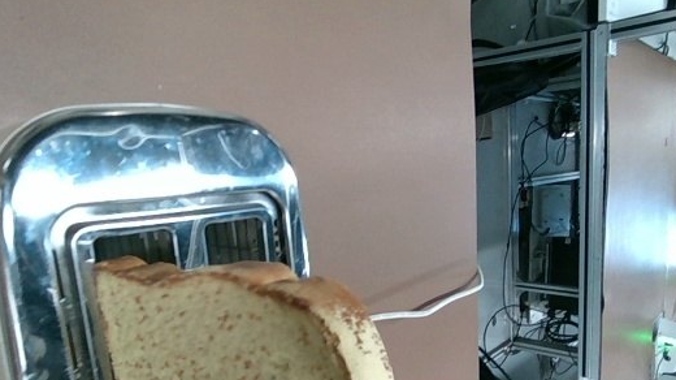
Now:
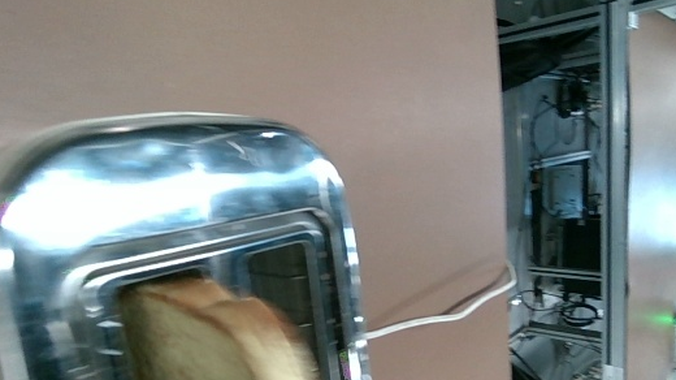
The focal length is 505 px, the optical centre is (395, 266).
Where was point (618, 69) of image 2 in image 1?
[597, 93]
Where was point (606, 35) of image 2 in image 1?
[587, 61]
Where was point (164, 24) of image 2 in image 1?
[158, 33]
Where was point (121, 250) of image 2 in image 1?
[104, 209]
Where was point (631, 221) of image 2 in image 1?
[608, 239]
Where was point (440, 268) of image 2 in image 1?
[410, 269]
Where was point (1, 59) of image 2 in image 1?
[14, 57]
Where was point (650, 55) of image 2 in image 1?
[630, 81]
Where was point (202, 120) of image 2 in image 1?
[178, 111]
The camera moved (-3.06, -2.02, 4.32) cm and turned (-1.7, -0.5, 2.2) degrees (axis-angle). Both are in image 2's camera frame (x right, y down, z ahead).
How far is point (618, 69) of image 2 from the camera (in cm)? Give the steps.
In image 1: (597, 93)
Lens distortion: small
Corrected for the turn = (597, 93) rotated by (1.7, 0.5, -2.2) degrees = (597, 68)
Parallax in x = 597 - 618 = -21 px
Pixels from centre = 597 - 395 = 202 px
Depth = (focal length * move right - pixels from centre * move ahead) / parallax = (505 * (-3.06) - 202 * 4.32) / (-21) = (-1545.3 - 872.64) / (-21) = -2417.94 / (-21) = 115.1 cm
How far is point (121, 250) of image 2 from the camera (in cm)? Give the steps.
In image 1: (104, 209)
Lens distortion: small
Corrected for the turn = (104, 209) rotated by (1.7, 0.5, -2.2) degrees = (107, 205)
Parallax in y = 205 - 250 = -45 px
Pixels from centre = 205 - 266 = -61 px
Depth = (focal length * move down - pixels from centre * move ahead) / parallax = (505 * (-2.02) - (-61) * 4.32) / (-45) = (-1020.1 - (-263.52)) / (-45) = -756.58 / (-45) = 16.8 cm
